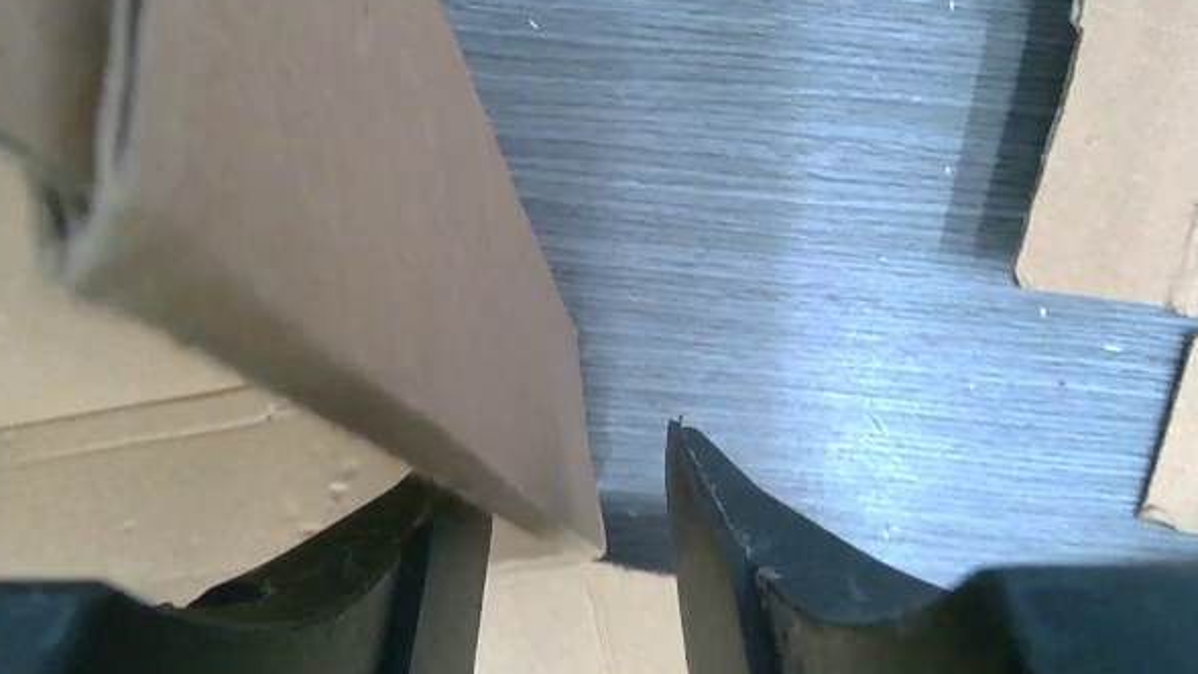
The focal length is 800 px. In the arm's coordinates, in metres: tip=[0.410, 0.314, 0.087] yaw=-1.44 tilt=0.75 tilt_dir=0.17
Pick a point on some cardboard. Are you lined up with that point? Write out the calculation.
Cardboard: pixel (1135, 216)
Where the gripper would land if lowered vertically: (588, 380)
Gap right in the picture: about 0.136 m
Gap up in the picture: about 0.042 m
Picture right, in the arm's axes = (cos(yaw), sin(yaw)) = (cos(-1.44), sin(-1.44)) = (0.130, -0.991)
Picture up, in the arm's axes = (-sin(yaw), cos(yaw)) = (0.991, 0.130)
Move = gap right * picture right + gap up * picture up = 0.136 * (0.130, -0.991) + 0.042 * (0.991, 0.130) = (0.059, -0.129) m
Goal = tip + move = (0.410, 0.314) + (0.059, -0.129) = (0.469, 0.185) m
Distance to move = sqrt(0.059^2 + (-0.129)^2) = 0.142 m
Lined up (within 0.02 m)? 0.142 >= 0.02, so no
